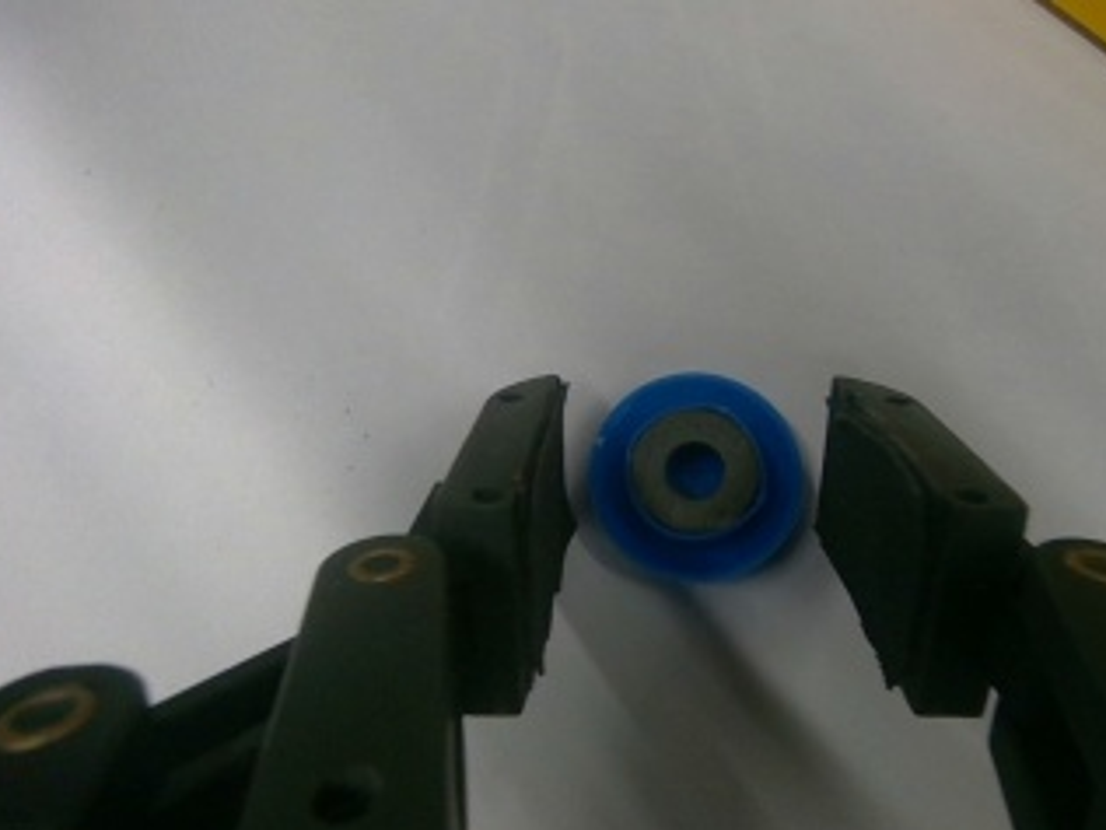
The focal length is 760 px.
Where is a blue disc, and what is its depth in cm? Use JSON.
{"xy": [694, 481], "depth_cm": 10.5}
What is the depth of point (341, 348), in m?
0.117
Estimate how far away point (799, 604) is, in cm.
10.6
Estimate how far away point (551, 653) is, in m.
0.105
